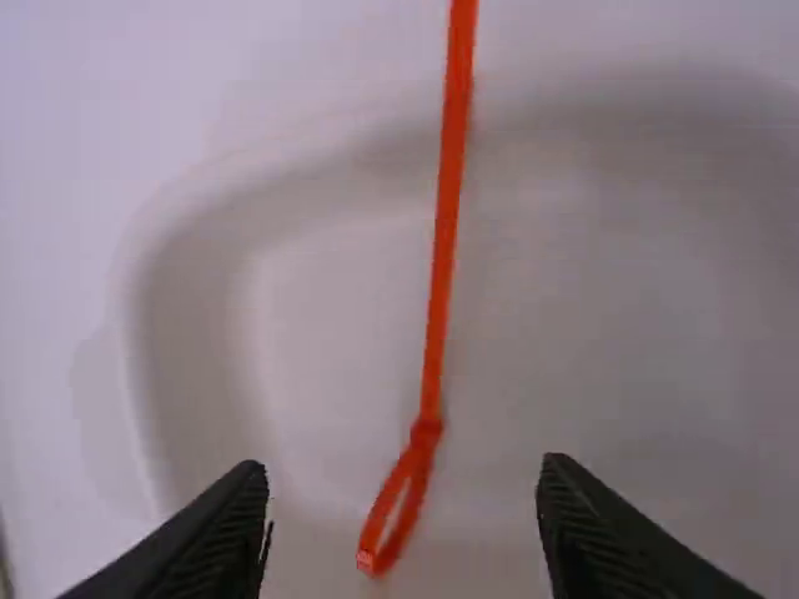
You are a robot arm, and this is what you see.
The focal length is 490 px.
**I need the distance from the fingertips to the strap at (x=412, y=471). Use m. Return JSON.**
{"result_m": 0.075}

